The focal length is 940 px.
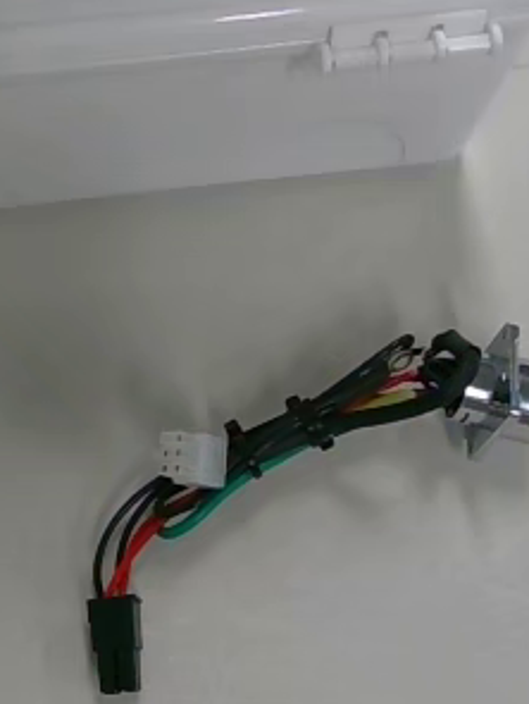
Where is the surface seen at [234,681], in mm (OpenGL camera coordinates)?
(-9, -95, -280)

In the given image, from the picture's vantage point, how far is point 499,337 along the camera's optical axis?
0.299 meters

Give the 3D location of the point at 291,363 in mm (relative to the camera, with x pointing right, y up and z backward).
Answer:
(9, -3, -316)

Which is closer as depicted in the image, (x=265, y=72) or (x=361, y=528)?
(x=265, y=72)

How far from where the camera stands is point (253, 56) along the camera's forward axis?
0.819 ft

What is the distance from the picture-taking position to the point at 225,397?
309 mm

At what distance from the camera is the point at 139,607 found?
0.283 meters

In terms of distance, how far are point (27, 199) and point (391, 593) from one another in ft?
0.574

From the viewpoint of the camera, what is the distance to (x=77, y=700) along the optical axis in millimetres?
273

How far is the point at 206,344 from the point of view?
1.034 feet

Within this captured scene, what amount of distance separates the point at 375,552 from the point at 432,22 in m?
0.157

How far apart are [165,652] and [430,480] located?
3.84 inches

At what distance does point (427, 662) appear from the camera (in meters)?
0.287

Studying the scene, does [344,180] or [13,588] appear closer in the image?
[13,588]

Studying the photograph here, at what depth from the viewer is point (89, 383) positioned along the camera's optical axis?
1.005ft

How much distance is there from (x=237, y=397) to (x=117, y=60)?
119mm

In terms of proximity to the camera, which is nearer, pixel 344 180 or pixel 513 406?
pixel 513 406
